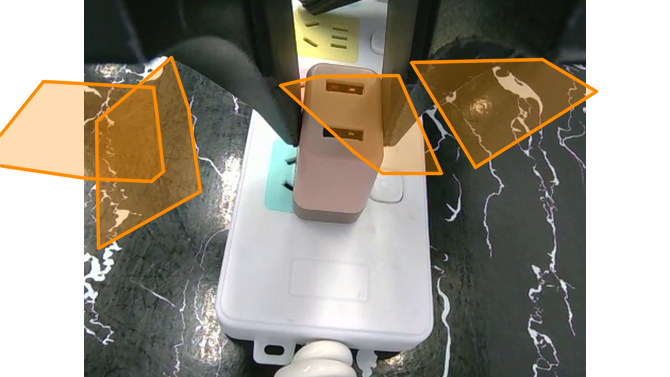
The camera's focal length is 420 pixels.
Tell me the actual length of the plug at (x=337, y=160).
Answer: The longest visible dimension of the plug at (x=337, y=160) is 2.2in.
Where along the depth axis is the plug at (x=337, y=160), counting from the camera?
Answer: The plug at (x=337, y=160) lies at roughly 5.0in from the camera.
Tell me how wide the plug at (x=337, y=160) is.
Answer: In reality, the plug at (x=337, y=160) is 1.0in wide.
